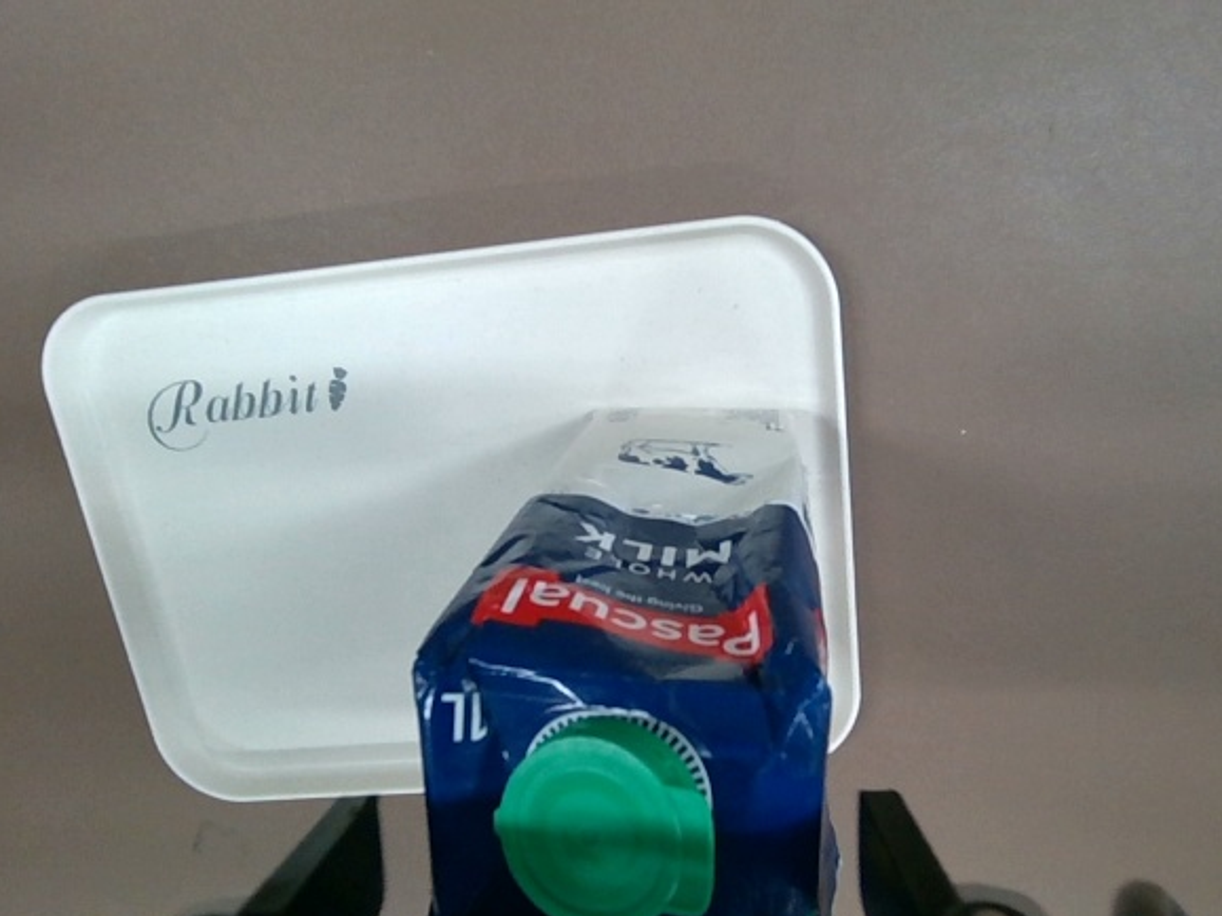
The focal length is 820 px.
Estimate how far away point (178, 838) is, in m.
0.379
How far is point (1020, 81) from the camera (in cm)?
27.5
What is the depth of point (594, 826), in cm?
12.2
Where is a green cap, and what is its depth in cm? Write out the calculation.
Position in the image: (606, 832)
Edge pixels: (502, 849), (708, 802)
Span in pixels = √((708 − 502)² + (849 − 802)²) = 211 px
Actual span ≈ 3.2 cm
Depth = focal length × actual span ÷ span in pixels = 820 × 3.2 ÷ 211 = 12.4 cm
